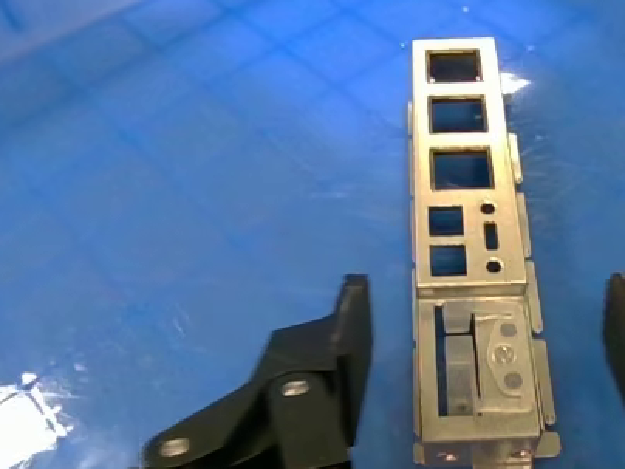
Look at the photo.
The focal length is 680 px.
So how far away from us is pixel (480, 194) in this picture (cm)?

16.8 centimeters.

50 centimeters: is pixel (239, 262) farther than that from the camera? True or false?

False.

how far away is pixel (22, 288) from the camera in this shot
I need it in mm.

206 millimeters.

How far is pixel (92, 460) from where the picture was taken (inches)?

6.8 inches.

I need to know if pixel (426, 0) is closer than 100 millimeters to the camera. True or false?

False.

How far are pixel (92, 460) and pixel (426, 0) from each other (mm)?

197 millimeters.

